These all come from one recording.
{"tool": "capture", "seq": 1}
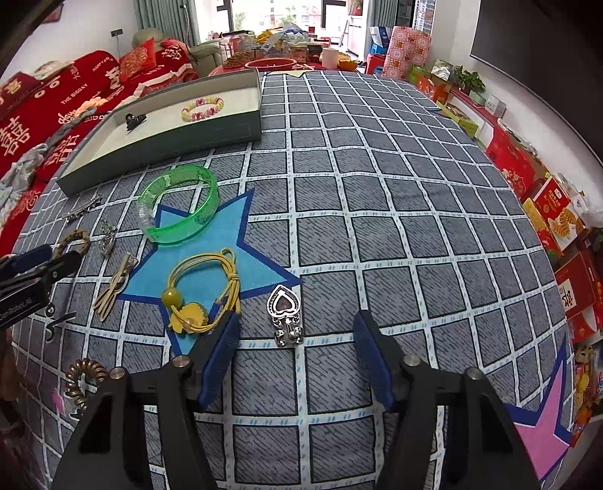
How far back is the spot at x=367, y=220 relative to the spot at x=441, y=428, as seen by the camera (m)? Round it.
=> Approximately 0.07 m.
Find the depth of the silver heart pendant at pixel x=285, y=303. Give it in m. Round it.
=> Approximately 0.13 m.
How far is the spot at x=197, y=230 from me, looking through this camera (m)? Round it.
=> Approximately 0.16 m.
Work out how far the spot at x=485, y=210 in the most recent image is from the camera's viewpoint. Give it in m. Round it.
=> Approximately 0.17 m.
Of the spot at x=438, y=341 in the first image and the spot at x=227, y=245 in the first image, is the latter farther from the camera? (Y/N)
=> Y.
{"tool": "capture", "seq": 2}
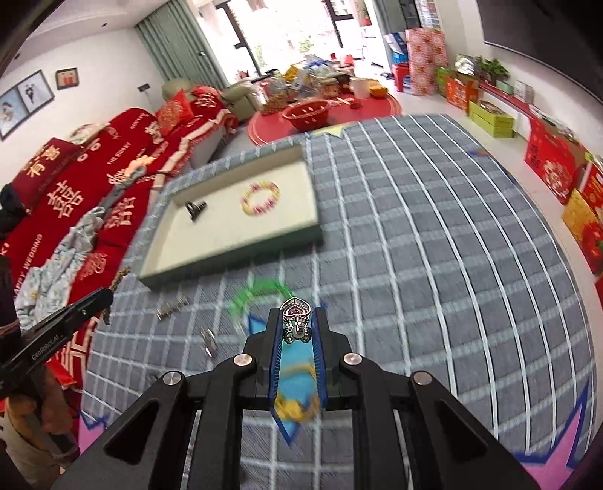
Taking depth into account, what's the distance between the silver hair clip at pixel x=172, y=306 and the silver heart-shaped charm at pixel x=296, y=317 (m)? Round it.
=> Approximately 0.24 m.
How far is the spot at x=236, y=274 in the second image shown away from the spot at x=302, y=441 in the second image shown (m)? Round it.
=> Approximately 0.20 m.
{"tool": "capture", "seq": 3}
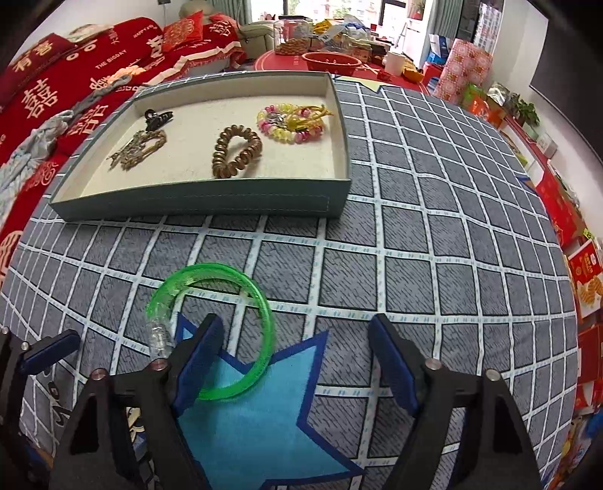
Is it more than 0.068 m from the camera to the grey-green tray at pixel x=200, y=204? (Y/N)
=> Y.
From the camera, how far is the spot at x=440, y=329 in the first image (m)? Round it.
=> Approximately 0.12 m.
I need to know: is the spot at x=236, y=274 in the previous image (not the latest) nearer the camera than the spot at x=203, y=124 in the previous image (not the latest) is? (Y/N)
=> Y.
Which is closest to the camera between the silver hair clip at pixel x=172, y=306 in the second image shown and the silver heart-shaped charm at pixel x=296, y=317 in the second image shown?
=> The silver heart-shaped charm.
